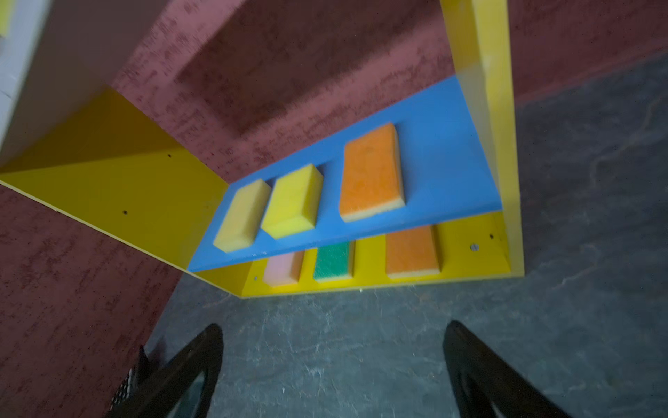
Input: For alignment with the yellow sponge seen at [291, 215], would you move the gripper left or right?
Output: left
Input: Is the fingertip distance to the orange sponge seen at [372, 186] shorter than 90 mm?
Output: no
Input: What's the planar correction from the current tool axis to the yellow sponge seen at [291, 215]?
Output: left by 43 mm / down by 51 mm
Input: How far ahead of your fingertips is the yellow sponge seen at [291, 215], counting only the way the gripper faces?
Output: about 185 mm
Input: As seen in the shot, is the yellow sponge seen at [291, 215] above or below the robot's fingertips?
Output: above
